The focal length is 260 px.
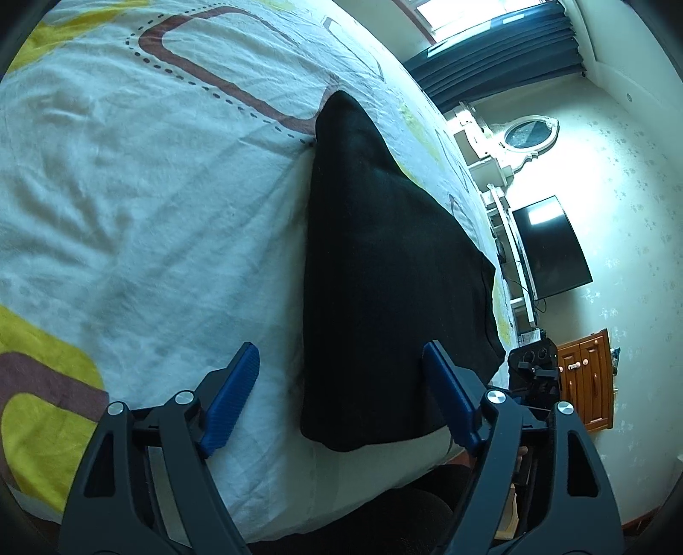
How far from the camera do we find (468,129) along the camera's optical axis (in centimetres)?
227.7

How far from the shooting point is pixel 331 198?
0.463 ft

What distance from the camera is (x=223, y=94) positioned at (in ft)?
0.410

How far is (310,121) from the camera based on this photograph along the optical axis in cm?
18.6

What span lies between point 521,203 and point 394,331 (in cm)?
270.8

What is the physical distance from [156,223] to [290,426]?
0.104m

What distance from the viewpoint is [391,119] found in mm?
373

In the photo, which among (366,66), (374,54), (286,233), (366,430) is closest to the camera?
(366,430)

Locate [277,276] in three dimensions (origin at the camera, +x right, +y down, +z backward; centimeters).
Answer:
(-3.0, -0.1, -12.2)

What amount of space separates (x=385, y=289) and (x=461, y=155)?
130.1 cm

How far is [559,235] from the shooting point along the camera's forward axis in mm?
1584

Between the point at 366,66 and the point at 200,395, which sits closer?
the point at 200,395

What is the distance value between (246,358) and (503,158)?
9.876ft

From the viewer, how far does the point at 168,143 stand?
0.091 metres

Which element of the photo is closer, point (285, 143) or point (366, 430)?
point (366, 430)

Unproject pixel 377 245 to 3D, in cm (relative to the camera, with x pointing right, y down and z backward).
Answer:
(2.1, -1.8, -14.7)

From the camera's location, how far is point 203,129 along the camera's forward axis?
4.27 inches

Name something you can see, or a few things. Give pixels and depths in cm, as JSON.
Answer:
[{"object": "patterned bed sheet", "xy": [150, 214], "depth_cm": 8.1}, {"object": "wall TV", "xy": [551, 248], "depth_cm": 161.0}]
